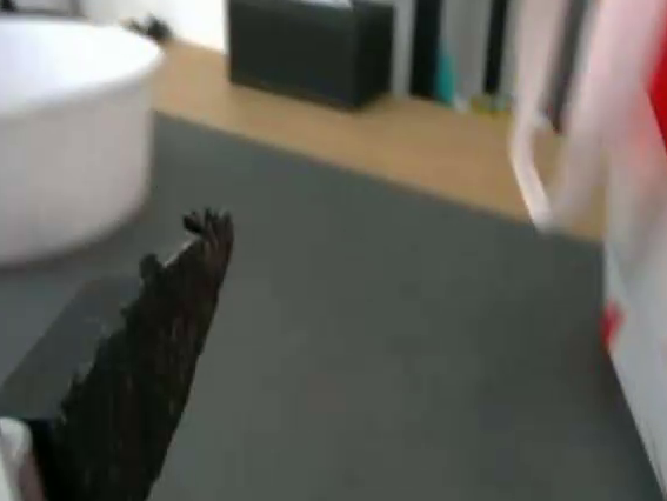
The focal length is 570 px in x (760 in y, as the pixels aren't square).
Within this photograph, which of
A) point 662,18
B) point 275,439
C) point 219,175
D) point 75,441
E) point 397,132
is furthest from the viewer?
point 397,132

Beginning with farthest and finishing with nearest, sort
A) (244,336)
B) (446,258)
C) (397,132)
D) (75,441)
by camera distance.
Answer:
1. (397,132)
2. (446,258)
3. (244,336)
4. (75,441)

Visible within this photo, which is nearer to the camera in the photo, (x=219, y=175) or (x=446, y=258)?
(x=446, y=258)

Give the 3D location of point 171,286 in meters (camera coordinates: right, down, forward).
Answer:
(-0.029, 0.005, 0.109)

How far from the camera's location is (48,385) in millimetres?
85

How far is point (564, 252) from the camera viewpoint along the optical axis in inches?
19.27

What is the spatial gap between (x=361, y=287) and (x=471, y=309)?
8.4 centimetres

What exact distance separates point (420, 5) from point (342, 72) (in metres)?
0.255

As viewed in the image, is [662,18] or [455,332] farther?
[455,332]

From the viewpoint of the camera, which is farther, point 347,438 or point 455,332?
point 455,332

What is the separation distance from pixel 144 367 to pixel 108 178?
1.282 feet

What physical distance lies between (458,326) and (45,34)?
1.434 ft

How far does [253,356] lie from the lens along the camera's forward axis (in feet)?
1.252

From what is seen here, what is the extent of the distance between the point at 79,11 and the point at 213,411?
96.1cm

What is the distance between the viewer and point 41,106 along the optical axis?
401 mm

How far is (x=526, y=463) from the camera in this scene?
0.312 metres

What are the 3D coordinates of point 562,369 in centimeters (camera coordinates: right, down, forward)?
(15.5, 6.1, 37.2)

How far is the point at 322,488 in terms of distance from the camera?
304 millimetres

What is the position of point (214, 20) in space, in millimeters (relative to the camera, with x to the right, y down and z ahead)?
(-191, -285, 982)

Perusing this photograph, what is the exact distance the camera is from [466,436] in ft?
1.076

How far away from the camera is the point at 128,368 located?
9.6 centimetres

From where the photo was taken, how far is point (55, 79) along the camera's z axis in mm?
578

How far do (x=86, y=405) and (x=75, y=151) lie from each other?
0.377 m
